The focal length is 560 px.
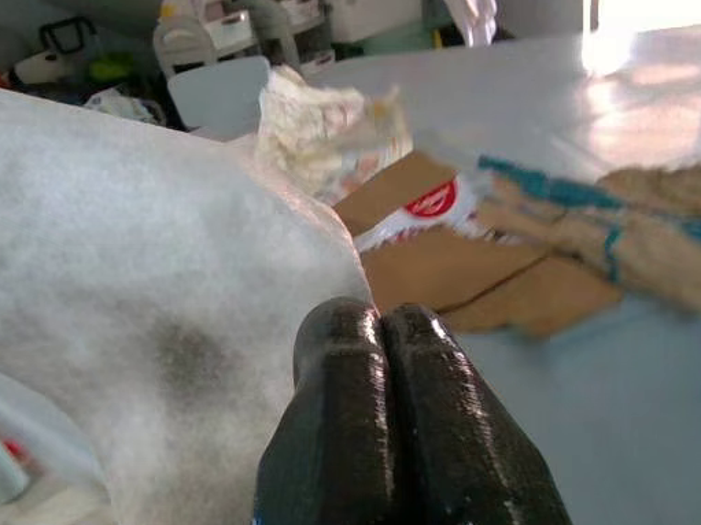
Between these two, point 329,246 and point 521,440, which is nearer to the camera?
point 521,440

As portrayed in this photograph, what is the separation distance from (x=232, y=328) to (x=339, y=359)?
0.043 meters

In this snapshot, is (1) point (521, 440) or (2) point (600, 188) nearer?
(1) point (521, 440)

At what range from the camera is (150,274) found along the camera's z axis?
10.6cm

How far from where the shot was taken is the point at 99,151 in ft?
0.352

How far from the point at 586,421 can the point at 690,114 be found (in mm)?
334

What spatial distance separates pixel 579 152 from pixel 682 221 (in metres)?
0.171

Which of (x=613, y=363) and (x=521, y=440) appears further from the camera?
(x=613, y=363)

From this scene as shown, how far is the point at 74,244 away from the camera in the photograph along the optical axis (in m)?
0.103

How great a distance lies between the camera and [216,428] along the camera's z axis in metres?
0.103

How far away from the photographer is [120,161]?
10.7 cm

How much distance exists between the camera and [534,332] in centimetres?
23.2

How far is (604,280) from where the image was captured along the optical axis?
24.8 centimetres

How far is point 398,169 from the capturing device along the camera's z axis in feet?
1.155

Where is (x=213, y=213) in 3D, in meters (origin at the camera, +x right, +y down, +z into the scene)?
(-0.028, -0.010, 0.111)

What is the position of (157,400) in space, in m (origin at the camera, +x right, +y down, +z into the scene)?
(-0.036, 0.026, 0.102)

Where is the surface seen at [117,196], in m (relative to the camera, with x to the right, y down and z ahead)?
(-0.045, -0.013, 0.107)

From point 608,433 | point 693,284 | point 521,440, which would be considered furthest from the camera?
point 693,284

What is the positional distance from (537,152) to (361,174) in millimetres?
145

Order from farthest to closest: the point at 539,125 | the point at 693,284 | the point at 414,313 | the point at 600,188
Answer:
the point at 539,125
the point at 600,188
the point at 693,284
the point at 414,313

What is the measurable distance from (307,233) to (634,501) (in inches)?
4.97

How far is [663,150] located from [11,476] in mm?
1344

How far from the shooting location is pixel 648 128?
0.418 meters
